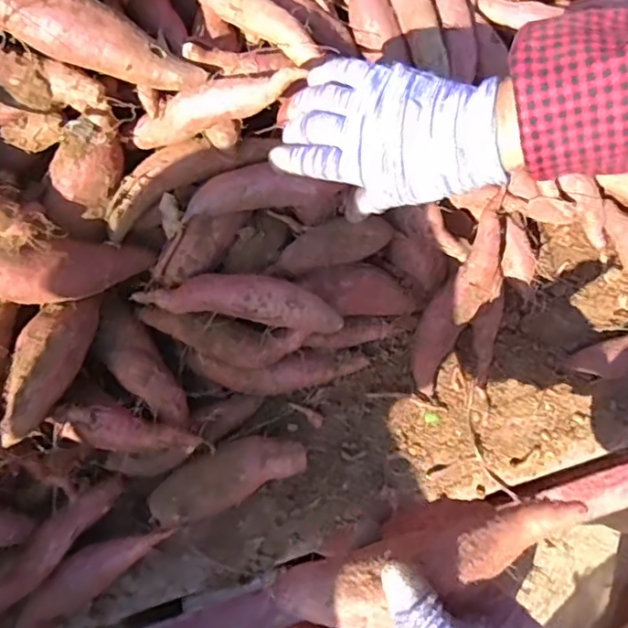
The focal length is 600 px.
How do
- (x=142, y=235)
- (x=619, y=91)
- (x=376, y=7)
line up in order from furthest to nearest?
(x=142, y=235) → (x=376, y=7) → (x=619, y=91)

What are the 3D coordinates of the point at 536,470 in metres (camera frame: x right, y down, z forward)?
(0.221, 0.152, 0.601)

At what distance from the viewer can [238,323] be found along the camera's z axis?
22.19 inches

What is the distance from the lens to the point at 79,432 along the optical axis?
564mm

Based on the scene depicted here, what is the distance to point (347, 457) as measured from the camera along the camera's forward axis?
0.614 m

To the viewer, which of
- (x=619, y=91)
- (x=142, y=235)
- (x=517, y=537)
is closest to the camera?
(x=619, y=91)

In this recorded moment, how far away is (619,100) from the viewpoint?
300 mm

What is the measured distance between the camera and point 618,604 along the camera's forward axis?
4.022ft

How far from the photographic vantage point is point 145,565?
2.064ft

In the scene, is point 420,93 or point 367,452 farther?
point 367,452

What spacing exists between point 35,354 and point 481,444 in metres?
0.416

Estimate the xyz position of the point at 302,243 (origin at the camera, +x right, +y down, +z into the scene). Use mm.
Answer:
(-10, -67, 559)

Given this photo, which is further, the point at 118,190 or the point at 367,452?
the point at 367,452

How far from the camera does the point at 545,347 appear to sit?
610 mm

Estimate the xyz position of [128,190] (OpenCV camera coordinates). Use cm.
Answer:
(-16.5, -11.2, 54.4)

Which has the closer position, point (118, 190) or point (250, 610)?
point (118, 190)

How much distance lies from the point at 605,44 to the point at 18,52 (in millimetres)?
418

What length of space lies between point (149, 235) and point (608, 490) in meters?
0.524

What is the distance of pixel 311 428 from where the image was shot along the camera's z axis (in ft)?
2.033

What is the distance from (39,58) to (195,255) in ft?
0.661

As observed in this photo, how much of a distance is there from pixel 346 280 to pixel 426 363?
0.113 meters

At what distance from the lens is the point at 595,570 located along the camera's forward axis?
1231mm

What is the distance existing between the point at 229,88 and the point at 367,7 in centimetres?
16.7
